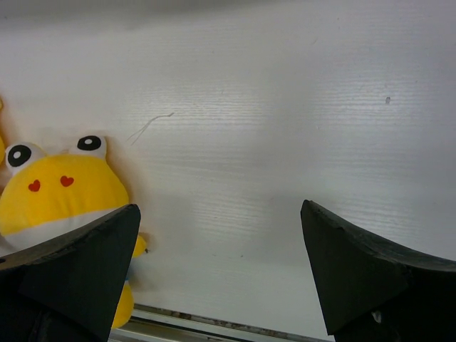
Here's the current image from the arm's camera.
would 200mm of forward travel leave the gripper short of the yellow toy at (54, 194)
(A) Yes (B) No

(B) No

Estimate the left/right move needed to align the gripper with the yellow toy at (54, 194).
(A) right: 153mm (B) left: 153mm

(B) left: 153mm

